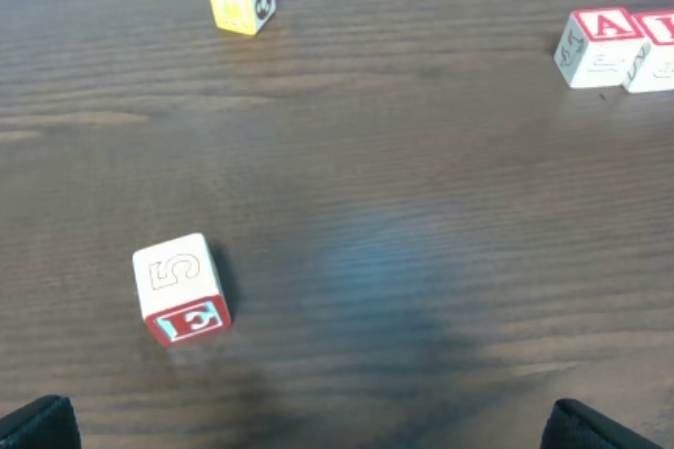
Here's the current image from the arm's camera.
Q: To grab the block at <181, 298> from the side while staying clear of the cube at <601, 42>, approach from its right or left side, camera's view?
A: left
Q: Which side of the cube at <601, 42> would I tap, left or right as seen in the image, to move it farther from the block at <181, 298>?
A: left
